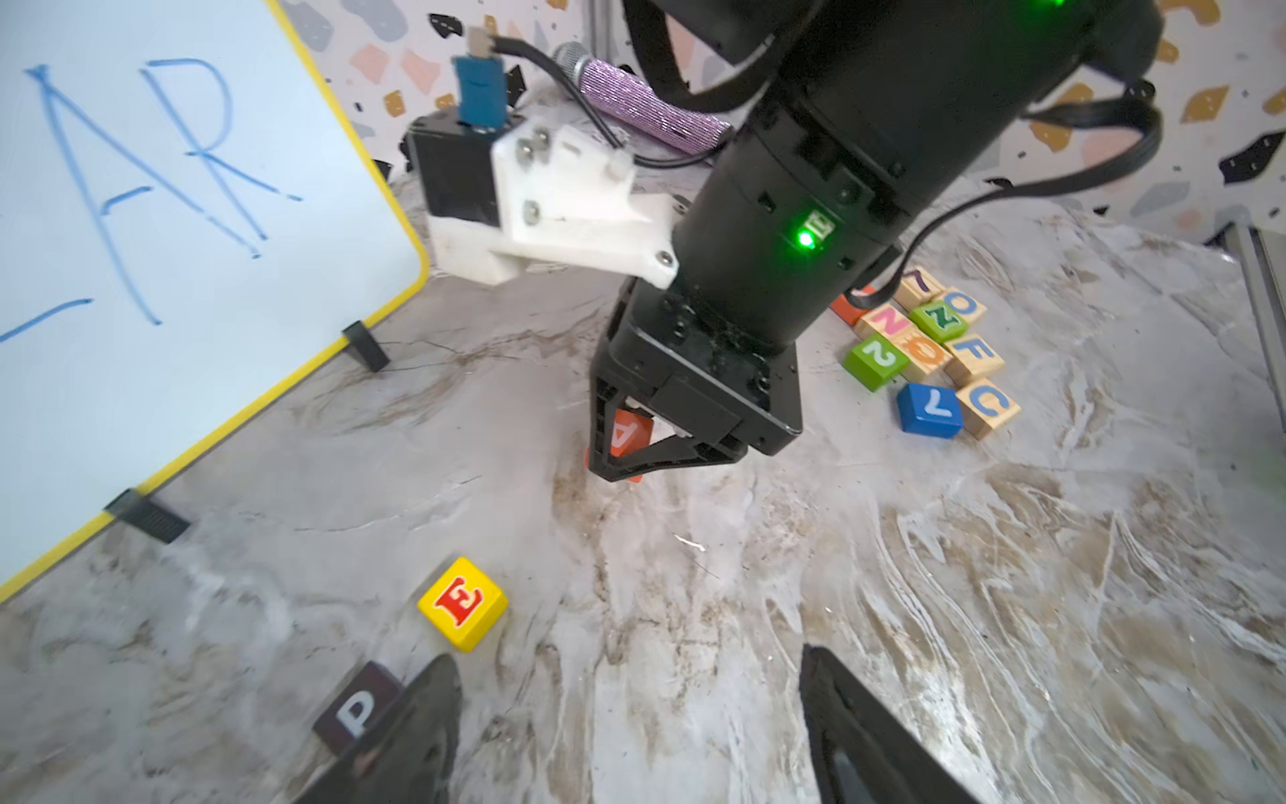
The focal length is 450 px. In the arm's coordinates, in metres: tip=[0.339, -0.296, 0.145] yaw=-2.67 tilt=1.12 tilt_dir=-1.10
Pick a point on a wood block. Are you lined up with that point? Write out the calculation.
Wood block: at (988, 406)
Where the gripper would land if lowered vertically: (631, 733)
Gap right in the image: about 0.230 m
Gap up in the image: about 0.165 m
Image right, in the arm's axes = (cos(yaw), sin(yaw)) = (cos(-2.67), sin(-2.67)) = (-0.891, -0.454)
Image up, in the arm's axes = (-sin(yaw), cos(yaw)) = (0.454, -0.891)
Move = gap right * image right + gap up * image up = 0.230 * (-0.891, -0.454) + 0.165 * (0.454, -0.891) = (-0.130, -0.251) m
Goal = tip + move = (0.339, -0.296) + (-0.130, -0.251) = (0.209, -0.547) m
Length of the move = sqrt((-0.130)^2 + (-0.251)^2) = 0.283 m
Lined up (within 0.02 m)? 0.283 >= 0.02, so no
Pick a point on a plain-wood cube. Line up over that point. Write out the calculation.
Plain-wood cube: at (921, 289)
Where the gripper would land if lowered vertically: (631, 733)
Gap right in the image: about 0.225 m
Gap up in the image: about 0.270 m
Image right, in the arm's axes = (cos(yaw), sin(yaw)) = (cos(-2.67), sin(-2.67)) = (-0.891, -0.454)
Image up, in the arm's axes = (-sin(yaw), cos(yaw)) = (0.454, -0.891)
Move = gap right * image right + gap up * image up = 0.225 * (-0.891, -0.454) + 0.270 * (0.454, -0.891) = (-0.078, -0.343) m
Goal = tip + move = (0.339, -0.296) + (-0.078, -0.343) = (0.261, -0.639) m
Length of the move = sqrt((-0.078)^2 + (-0.343)^2) = 0.352 m
Lined up to begin with (within 0.02 m)? 0.352 >= 0.02, so no
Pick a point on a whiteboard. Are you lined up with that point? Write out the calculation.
Whiteboard: at (207, 232)
Where the gripper would land if lowered vertically: (631, 733)
Gap right in the image: about -0.226 m
Gap up in the image: about 0.200 m
Image right, in the arm's axes = (cos(yaw), sin(yaw)) = (cos(-2.67), sin(-2.67)) = (-0.891, -0.454)
Image up, in the arm's axes = (-sin(yaw), cos(yaw)) = (0.454, -0.891)
Move = gap right * image right + gap up * image up = -0.226 * (-0.891, -0.454) + 0.200 * (0.454, -0.891) = (0.292, -0.076) m
Goal = tip + move = (0.339, -0.296) + (0.292, -0.076) = (0.631, -0.372) m
Length of the move = sqrt(0.292^2 + (-0.076)^2) = 0.302 m
Lined up (within 0.02 m)? 0.302 >= 0.02, so no
